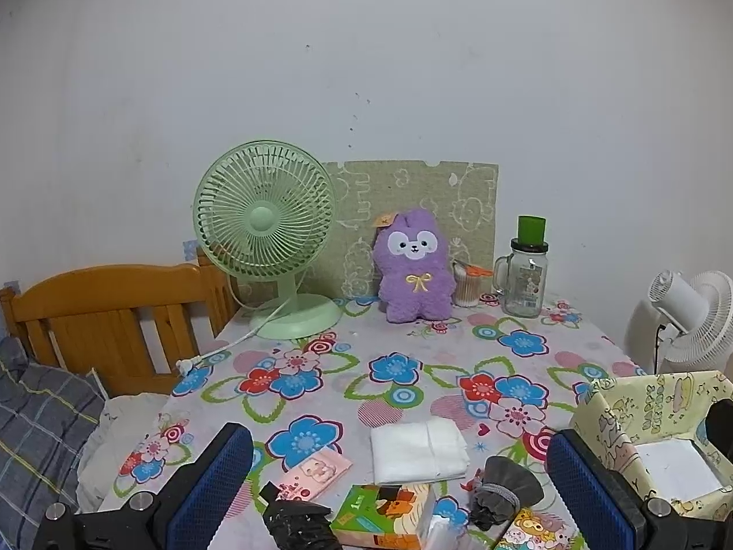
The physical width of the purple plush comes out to 125 millimetres.
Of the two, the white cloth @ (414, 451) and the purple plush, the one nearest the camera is the white cloth.
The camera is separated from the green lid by 585 millimetres.
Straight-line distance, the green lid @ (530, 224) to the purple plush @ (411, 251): 220 millimetres.
